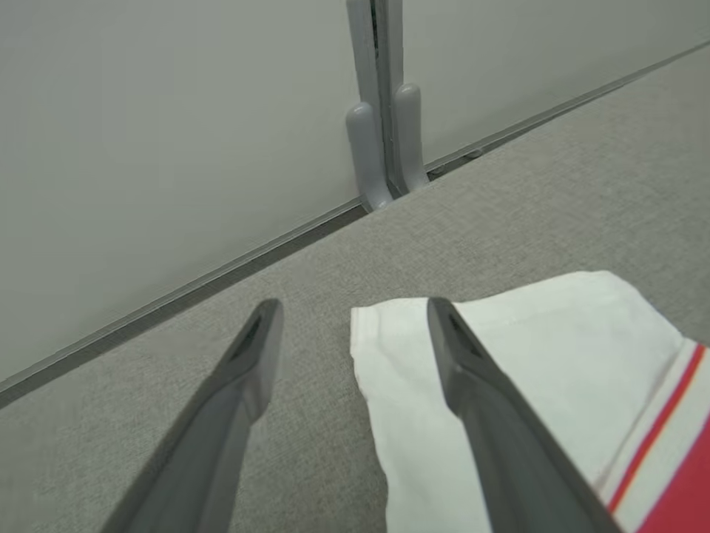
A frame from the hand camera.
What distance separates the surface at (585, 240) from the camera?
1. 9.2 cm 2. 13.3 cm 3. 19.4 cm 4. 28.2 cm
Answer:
3.
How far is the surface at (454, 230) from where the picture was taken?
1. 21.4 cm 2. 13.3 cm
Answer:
1.
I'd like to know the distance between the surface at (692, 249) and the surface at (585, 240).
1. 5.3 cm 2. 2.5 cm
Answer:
1.
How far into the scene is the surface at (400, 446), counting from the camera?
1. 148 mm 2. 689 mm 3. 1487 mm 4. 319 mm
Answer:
1.
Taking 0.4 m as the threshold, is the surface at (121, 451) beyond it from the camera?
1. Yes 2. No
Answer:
2.
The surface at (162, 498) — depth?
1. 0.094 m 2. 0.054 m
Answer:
2.
